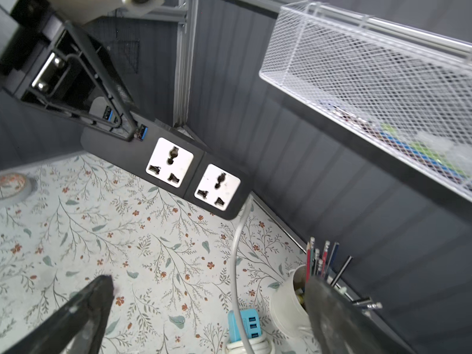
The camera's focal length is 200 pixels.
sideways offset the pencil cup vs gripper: Something like 143 millimeters right.
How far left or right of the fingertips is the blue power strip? It comes to 69 millimeters right.
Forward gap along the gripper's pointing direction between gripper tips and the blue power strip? Close to 149 millimeters.
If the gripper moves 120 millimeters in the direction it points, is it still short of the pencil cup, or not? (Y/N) Y.
